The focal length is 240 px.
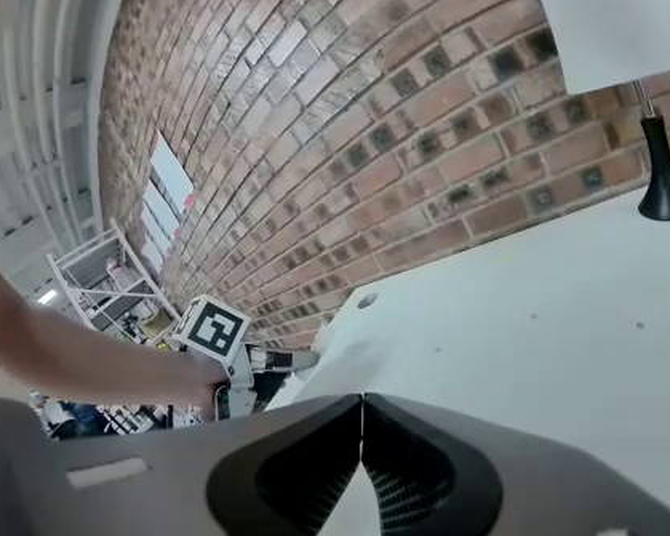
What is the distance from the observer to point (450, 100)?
35.2 cm

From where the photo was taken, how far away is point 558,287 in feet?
0.747

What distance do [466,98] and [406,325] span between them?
41.0 centimetres

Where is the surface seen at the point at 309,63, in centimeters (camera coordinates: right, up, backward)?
(-6.5, 43.8, -43.6)

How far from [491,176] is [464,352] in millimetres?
330

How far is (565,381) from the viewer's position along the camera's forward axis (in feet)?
0.467

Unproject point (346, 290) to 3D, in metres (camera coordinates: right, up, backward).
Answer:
(0.033, -0.068, -0.729)

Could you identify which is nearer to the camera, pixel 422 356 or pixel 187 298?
pixel 422 356

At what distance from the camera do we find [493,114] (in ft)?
1.069

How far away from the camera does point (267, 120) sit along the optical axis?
22.03 inches

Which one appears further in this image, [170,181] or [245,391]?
[170,181]

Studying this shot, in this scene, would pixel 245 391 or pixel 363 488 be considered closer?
pixel 363 488

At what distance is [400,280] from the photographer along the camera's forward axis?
0.552 meters

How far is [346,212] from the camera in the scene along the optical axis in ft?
1.927

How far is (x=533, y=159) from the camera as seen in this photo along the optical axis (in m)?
0.324

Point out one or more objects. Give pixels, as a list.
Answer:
- lamp [622, 16]

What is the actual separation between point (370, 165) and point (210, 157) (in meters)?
0.565

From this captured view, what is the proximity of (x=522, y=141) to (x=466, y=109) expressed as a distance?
0.371 feet
